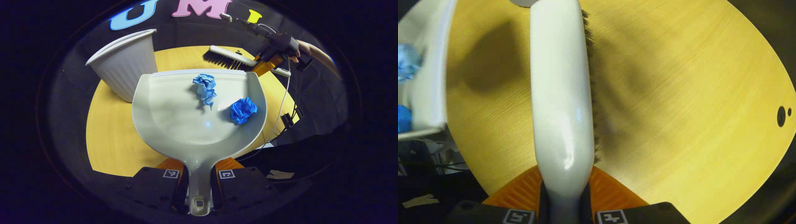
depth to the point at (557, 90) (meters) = 0.10
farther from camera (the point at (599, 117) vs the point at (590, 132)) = point at (599, 117)
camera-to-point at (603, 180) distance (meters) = 0.12
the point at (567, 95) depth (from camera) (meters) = 0.10
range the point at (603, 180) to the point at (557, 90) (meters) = 0.08
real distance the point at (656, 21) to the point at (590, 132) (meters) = 0.16
